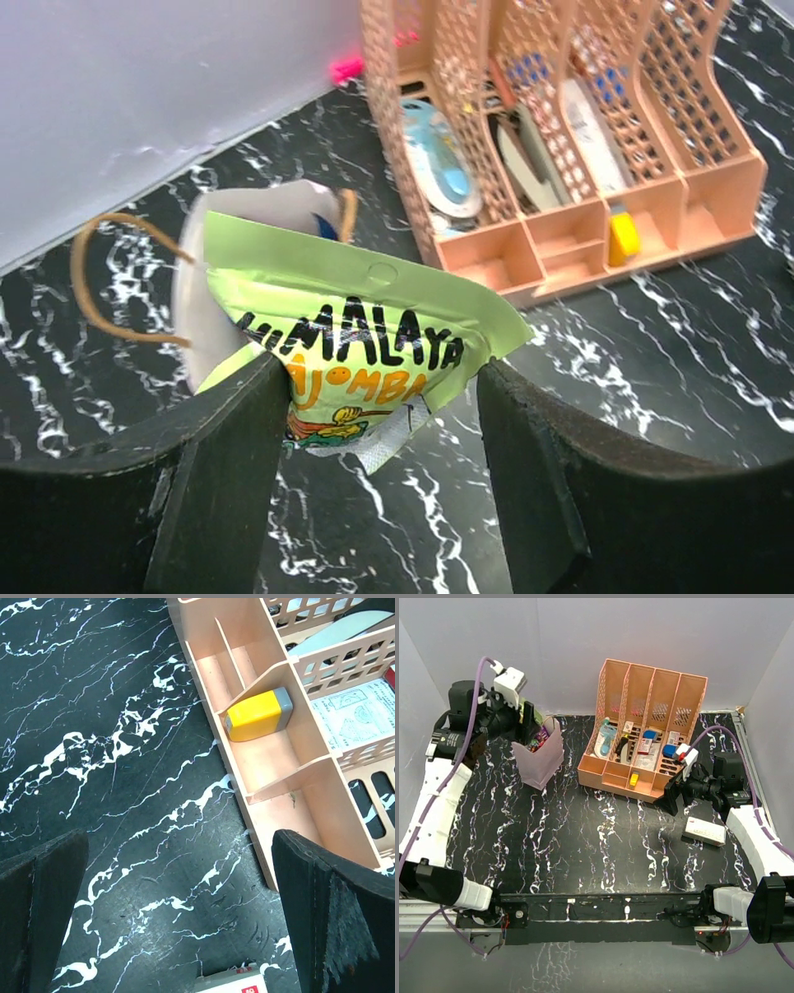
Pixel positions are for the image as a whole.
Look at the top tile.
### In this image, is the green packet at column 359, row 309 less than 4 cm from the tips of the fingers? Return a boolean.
True

